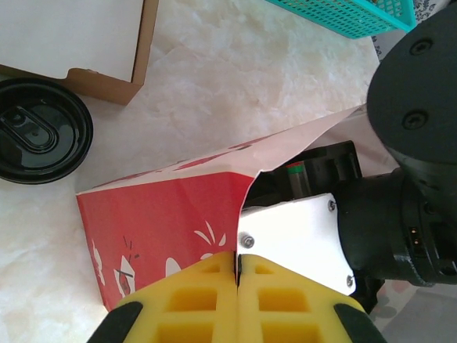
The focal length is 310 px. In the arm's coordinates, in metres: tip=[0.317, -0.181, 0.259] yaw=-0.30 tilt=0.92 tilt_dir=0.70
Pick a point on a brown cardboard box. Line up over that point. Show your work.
Brown cardboard box: at (70, 22)
Going straight down, the gripper lands at: (153, 260)
Offset right in the image ≈ -0.048 m
Offset up in the image ≈ 0.221 m
Image right, in the arm's axes = (cos(yaw), sin(yaw)) = (cos(-0.30), sin(-0.30)) = (0.955, -0.296)
Image up, in the arm's axes = (-sin(yaw), cos(yaw)) = (0.296, 0.955)
Move = offset right × image right + offset up × image up = -0.048 × (0.955, -0.296) + 0.221 × (0.296, 0.955) = (0.020, 0.225) m
Goal = tip + move = (0.317, -0.181) + (0.020, 0.225) = (0.337, 0.044) m
Distance to move = √(0.020² + 0.225²) = 0.226 m
Lined up before the move (within 0.02 m)? 0.226 ≥ 0.02, so no
